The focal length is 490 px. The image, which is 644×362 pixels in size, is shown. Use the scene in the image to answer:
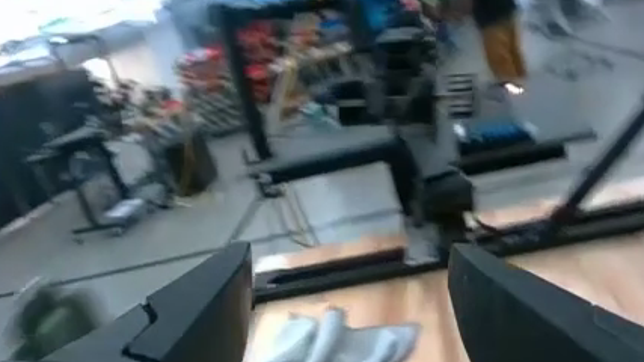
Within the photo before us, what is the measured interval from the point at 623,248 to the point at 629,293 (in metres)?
0.117

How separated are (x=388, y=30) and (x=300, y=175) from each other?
0.640 metres

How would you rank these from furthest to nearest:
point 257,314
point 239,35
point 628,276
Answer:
point 239,35 → point 257,314 → point 628,276

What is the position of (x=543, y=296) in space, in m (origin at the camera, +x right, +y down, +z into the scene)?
(0.035, 0.018, 0.079)

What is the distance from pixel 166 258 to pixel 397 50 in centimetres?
321.8

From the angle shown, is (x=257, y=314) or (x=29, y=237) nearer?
(x=257, y=314)

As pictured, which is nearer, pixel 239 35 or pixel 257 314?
pixel 257 314

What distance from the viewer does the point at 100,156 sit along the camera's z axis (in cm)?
422.8

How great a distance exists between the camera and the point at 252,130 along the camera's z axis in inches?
49.53

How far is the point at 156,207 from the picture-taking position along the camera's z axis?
15.156 ft

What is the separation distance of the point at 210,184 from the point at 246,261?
4.852 meters

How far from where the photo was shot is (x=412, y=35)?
0.626 metres

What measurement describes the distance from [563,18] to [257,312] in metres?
4.876

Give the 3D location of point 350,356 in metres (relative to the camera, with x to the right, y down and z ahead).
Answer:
(0.040, 0.247, 0.688)

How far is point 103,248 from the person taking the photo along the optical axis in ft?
13.469

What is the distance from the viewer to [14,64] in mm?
4865

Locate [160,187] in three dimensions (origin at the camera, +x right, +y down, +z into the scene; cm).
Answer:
(-153.8, 6.3, 460.1)

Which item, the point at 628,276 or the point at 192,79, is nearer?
the point at 628,276

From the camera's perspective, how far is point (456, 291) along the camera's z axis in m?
0.104

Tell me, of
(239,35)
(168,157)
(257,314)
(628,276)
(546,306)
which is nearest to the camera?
(546,306)

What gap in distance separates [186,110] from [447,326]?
13.909 ft

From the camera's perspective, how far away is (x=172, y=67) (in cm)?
506.7

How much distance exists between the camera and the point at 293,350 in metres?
0.670
